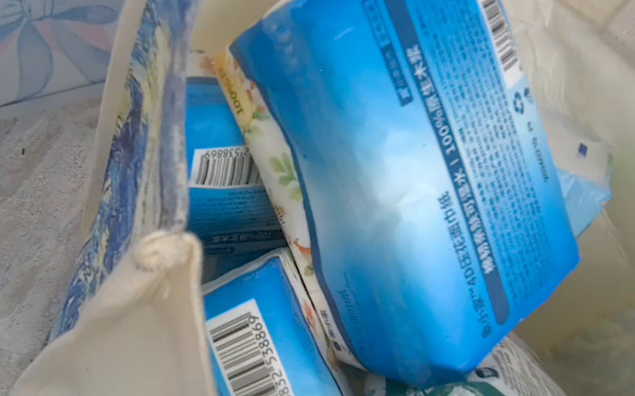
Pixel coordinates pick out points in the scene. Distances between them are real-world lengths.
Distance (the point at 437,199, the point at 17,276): 31cm
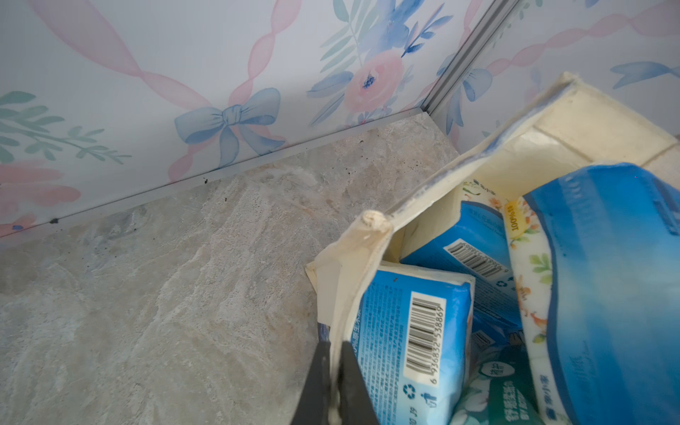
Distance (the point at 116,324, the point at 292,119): 34cm
